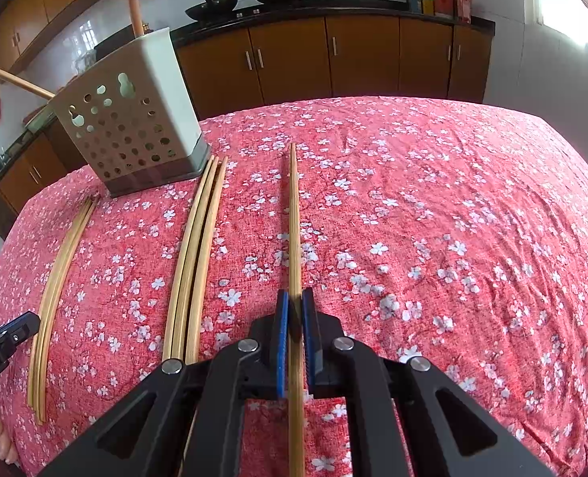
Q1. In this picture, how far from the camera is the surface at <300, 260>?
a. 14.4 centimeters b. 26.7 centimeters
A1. a

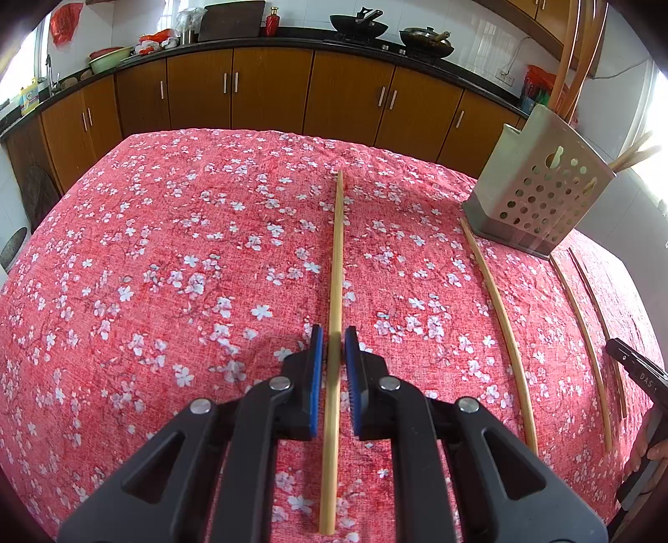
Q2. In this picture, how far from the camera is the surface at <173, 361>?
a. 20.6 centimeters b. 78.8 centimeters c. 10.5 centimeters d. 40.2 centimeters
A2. c

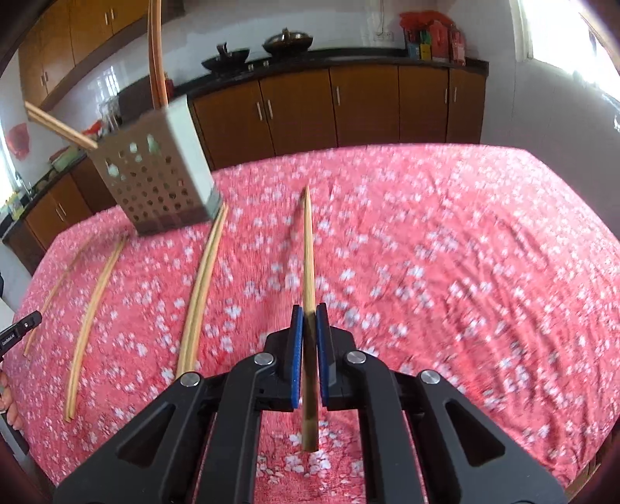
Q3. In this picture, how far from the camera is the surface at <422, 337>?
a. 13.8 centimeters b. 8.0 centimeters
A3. a

